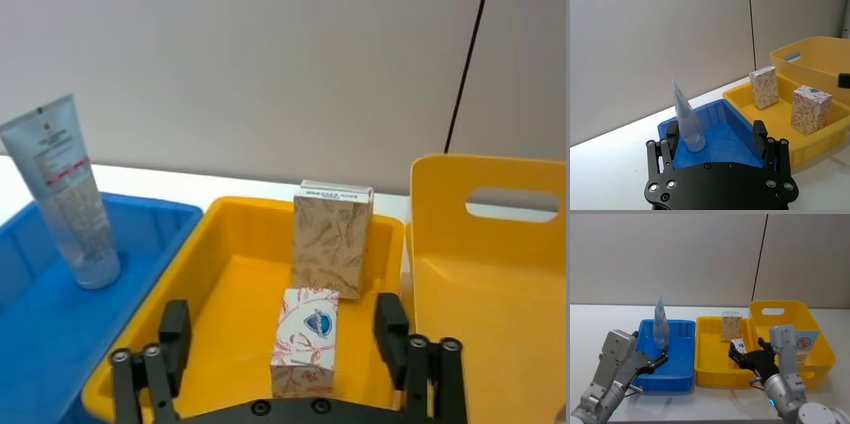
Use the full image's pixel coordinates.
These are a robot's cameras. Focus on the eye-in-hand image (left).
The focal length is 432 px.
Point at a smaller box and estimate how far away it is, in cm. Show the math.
Position in the image: (305, 343)
Opposite edges: (274, 341), (334, 344)
Size in the image = √((334 - 274)² + (344 - 341)²) = 60 px
True size ≈ 3.0 cm
Depth = focal length · true size / size in the image = 432 · 3.0 / 60 = 21.6 cm
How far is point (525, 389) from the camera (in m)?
0.323
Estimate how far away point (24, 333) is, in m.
0.366
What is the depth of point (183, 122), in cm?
51.5
